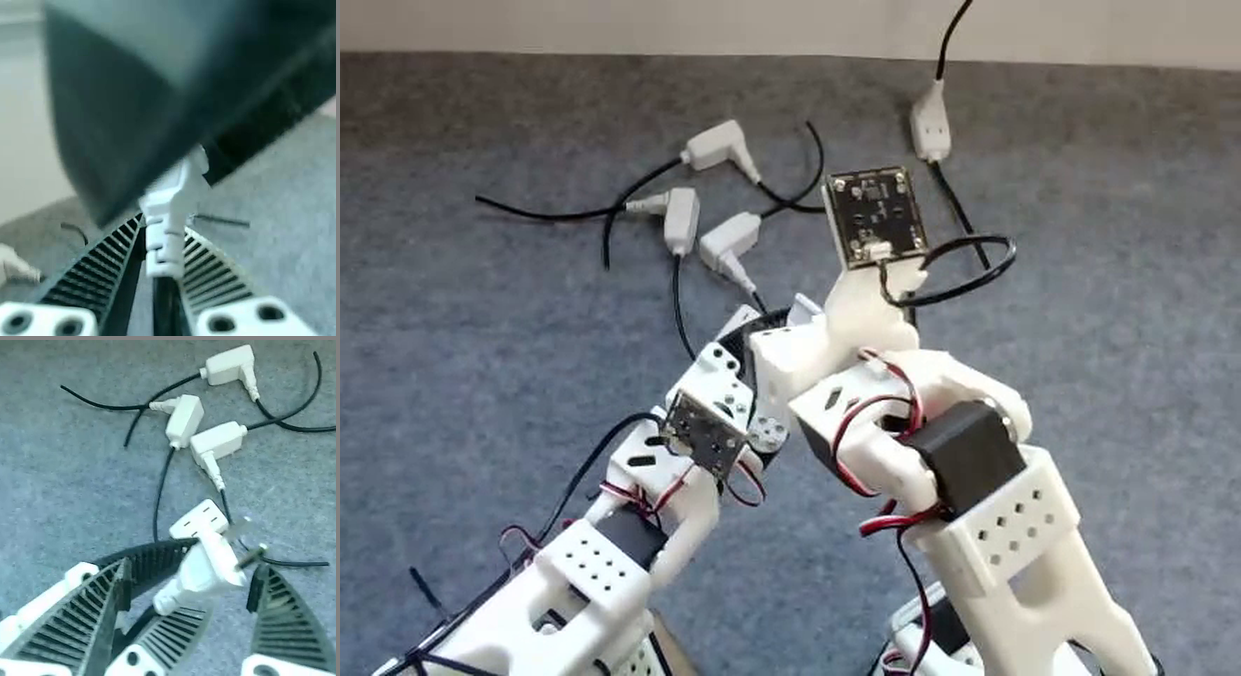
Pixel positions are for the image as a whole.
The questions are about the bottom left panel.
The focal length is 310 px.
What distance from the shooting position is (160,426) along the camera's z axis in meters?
0.353

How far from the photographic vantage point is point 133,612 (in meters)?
0.282

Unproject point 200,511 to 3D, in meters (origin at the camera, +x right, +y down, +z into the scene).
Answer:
(0.030, 0.004, 0.288)

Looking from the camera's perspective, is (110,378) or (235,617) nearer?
(235,617)

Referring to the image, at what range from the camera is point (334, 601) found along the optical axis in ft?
0.848

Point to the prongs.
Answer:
(250,554)

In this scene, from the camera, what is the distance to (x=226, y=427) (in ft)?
1.015

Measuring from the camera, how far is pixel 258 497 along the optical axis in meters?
0.302

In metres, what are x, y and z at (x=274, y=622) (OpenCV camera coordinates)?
(0.033, 0.036, 0.100)

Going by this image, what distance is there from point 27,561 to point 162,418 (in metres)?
0.213

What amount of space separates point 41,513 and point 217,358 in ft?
0.831

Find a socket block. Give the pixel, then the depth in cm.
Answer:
(199, 518), 28.5 cm

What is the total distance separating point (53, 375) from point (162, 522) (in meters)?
0.264

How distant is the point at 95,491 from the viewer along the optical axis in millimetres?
339

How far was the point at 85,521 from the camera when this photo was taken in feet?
1.077

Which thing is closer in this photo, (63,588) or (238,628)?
(63,588)

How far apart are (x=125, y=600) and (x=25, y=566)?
25.1 cm

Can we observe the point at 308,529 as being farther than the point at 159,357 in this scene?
No

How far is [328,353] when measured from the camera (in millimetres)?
351
